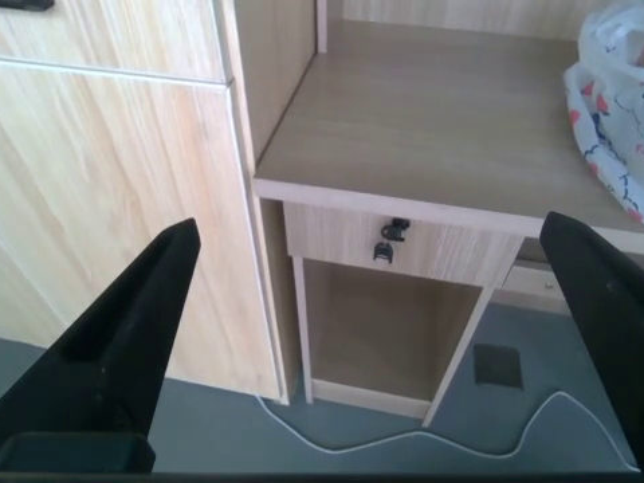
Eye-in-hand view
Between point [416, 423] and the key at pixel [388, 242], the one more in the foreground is the key at pixel [388, 242].
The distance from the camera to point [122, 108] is 45.7 centimetres.
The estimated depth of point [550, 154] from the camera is 52.8 centimetres.
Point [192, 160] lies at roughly 48.9 centimetres from the camera.
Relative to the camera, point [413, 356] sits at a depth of 93.1 centimetres.
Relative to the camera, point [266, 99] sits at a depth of 50.5 centimetres.
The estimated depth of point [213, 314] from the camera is 71.2 centimetres.
